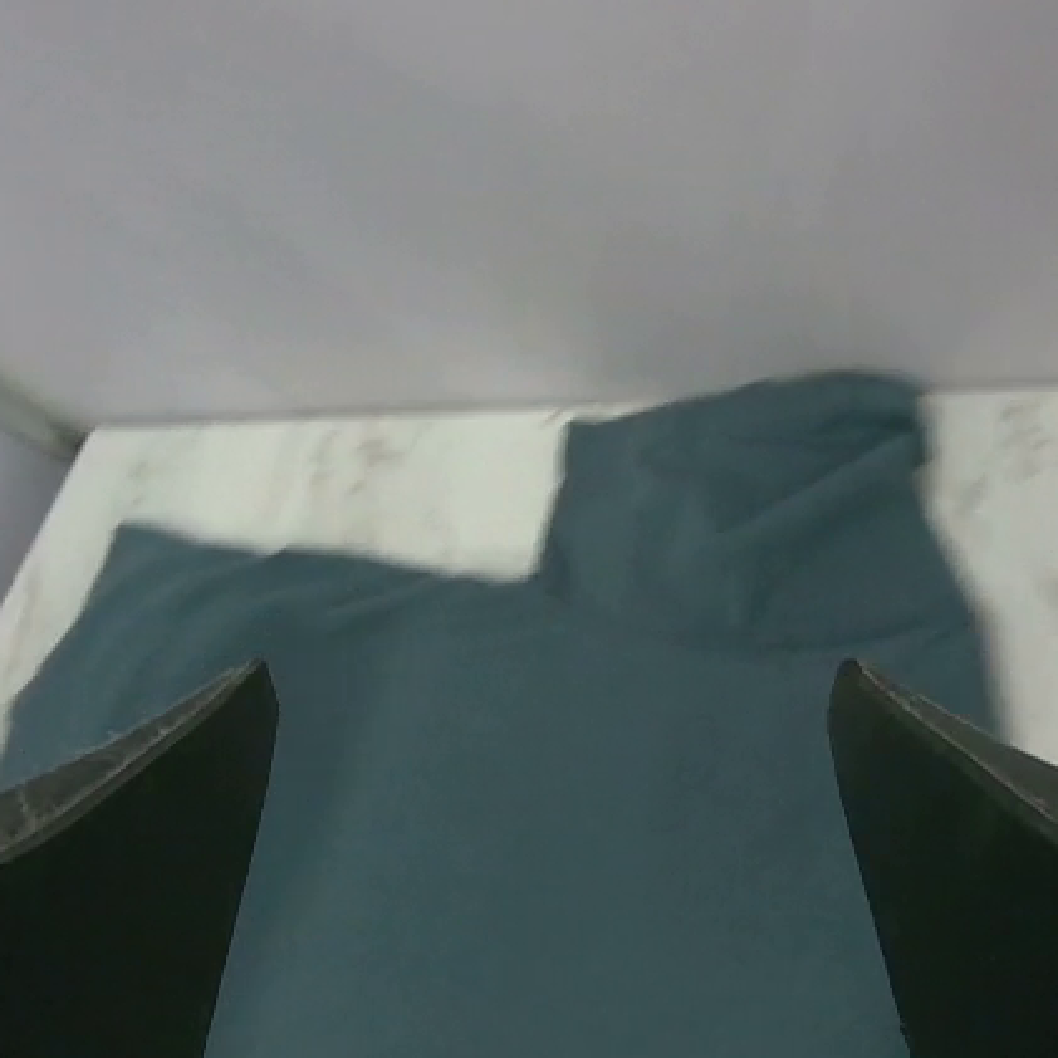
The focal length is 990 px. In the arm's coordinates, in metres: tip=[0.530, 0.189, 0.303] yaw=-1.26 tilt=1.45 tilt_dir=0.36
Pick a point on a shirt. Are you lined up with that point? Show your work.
Shirt: at (594, 905)
Spot straight below the gripper: (881, 982)
Error right in the image ~ -0.116 m
Error up in the image ~ 0.041 m
Image right, in the arm's axes = (cos(yaw), sin(yaw)) = (cos(-1.26), sin(-1.26)) = (0.306, -0.952)
Image up, in the arm's axes = (-sin(yaw), cos(yaw)) = (0.952, 0.306)
Move = error right * image right + error up * image up = -0.116 * (0.306, -0.952) + 0.041 * (0.952, 0.306) = (0.004, 0.123) m
New position = tip + move = (0.530, 0.189) + (0.004, 0.123) = (0.534, 0.312) m
Length of the move = sqrt(0.004**2 + 0.123**2) = 0.123 m
Lined up (within 0.02 m)? 0.123 >= 0.02, so no
